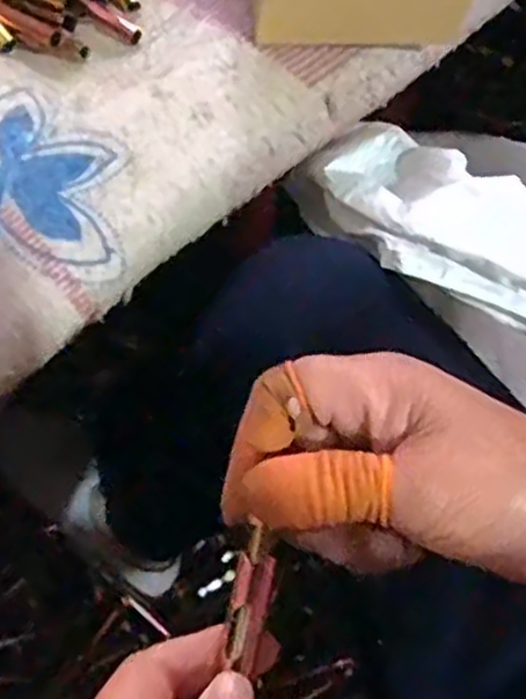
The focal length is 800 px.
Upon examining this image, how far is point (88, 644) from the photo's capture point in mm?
712

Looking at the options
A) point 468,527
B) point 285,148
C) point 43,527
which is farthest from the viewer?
point 43,527

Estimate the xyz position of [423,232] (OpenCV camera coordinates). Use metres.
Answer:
(0.082, -0.060, 0.410)

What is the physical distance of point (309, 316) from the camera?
2.294 ft

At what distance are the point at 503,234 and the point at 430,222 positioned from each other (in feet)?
0.120

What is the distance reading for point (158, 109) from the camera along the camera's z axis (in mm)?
443

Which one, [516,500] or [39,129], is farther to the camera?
[39,129]

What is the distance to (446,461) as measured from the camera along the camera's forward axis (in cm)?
24.3

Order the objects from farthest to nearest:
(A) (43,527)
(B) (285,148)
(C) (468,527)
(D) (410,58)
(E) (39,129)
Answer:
(A) (43,527) > (D) (410,58) > (B) (285,148) > (E) (39,129) > (C) (468,527)

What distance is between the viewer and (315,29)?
48.4cm

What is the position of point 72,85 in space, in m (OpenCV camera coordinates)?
(-0.109, -0.151, 0.443)

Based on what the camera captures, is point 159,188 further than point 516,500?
Yes

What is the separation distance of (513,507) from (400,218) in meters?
0.208

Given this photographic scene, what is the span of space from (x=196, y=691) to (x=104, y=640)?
51.0cm

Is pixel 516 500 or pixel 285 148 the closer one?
pixel 516 500

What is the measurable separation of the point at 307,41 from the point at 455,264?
18.1 cm

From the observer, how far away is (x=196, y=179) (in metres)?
0.424

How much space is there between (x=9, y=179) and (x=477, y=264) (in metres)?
0.240

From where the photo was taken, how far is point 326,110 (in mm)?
474

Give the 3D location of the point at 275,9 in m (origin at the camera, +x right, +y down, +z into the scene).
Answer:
(0.007, -0.202, 0.463)

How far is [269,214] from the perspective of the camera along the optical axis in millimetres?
692

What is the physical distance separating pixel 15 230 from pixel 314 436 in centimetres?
20.1

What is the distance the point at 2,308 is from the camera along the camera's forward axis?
376 mm
